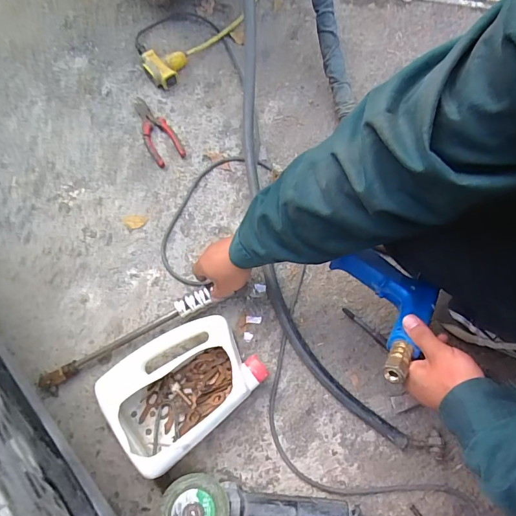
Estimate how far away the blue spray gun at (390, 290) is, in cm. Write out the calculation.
Edges: (340, 257), (403, 382)
True size ≈ 18.3 cm
Size in pixels = sqrt((403 - 340)^2 + (382 - 257)^2) = 140 px
Focal length ≈ 400 px
Depth = focal length * true size / size in pixels = 400 * 18.3 / 140 = 52.3 cm
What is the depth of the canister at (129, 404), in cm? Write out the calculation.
Edges: (116, 439), (234, 339)
True size ≈ 25.1 cm
Size in pixels = sqrt((234 - 116)^2 + (439 - 339)^2) = 155 px
Depth = focal length * true size / size in pixels = 400 * 25.1 / 155 = 64.8 cm
